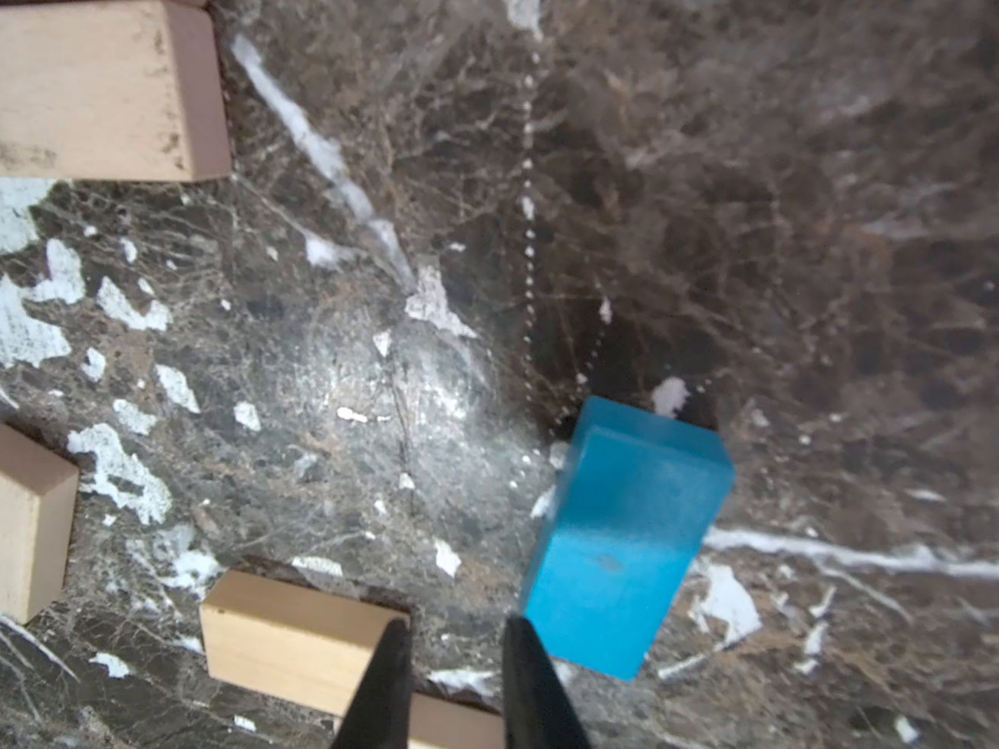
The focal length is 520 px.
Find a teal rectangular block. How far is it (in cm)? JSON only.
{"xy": [645, 480], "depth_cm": 10.5}
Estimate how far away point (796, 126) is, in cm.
9.1
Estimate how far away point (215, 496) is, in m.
0.154
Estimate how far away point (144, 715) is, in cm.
20.5
